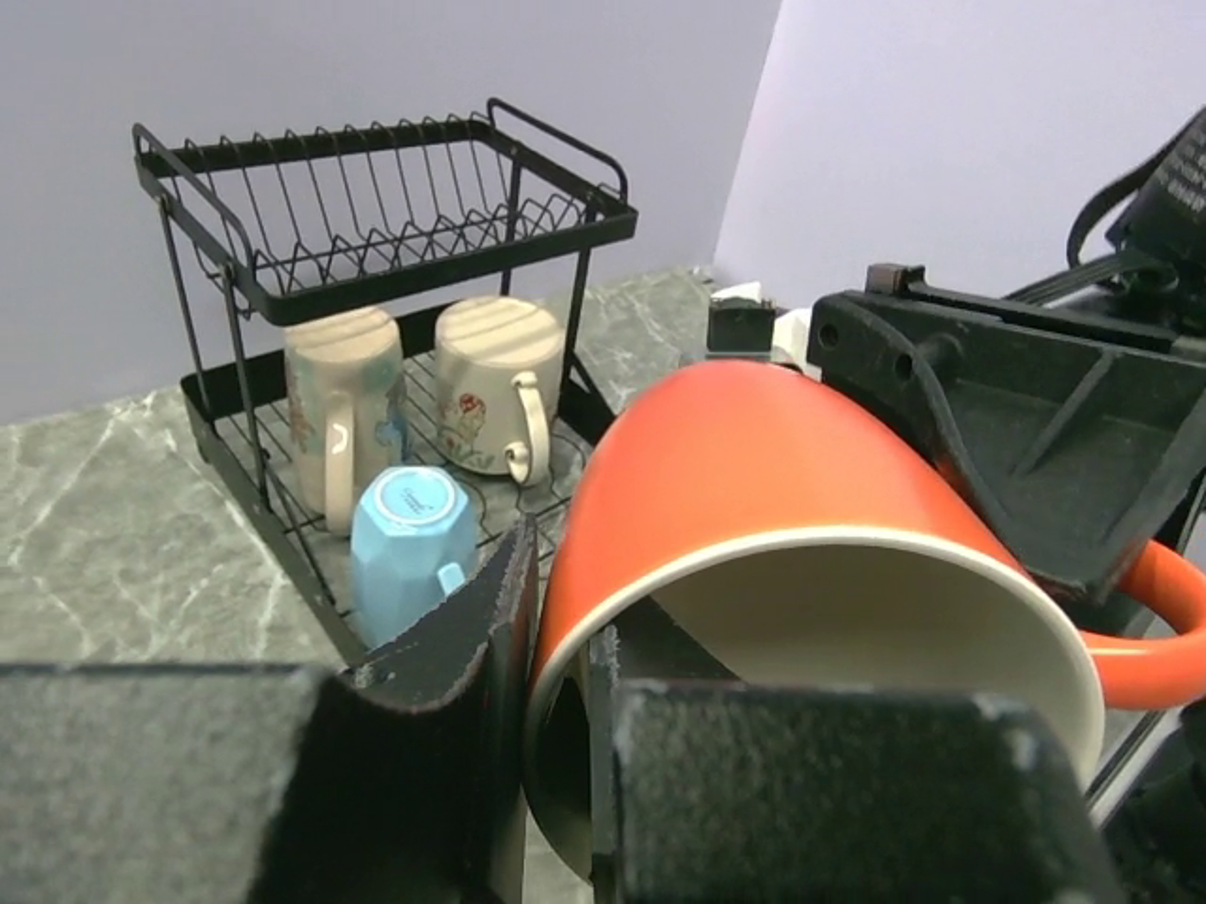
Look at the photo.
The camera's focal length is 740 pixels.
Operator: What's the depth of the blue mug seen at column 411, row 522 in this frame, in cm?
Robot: 42.5
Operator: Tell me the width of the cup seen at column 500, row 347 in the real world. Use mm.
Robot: 96
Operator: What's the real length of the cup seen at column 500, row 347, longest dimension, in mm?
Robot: 146
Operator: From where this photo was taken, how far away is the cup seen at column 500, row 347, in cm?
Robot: 56.2
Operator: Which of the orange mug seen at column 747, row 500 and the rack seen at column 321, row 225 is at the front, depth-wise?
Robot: orange mug
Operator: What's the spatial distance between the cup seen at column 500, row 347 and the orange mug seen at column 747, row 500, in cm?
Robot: 48.2
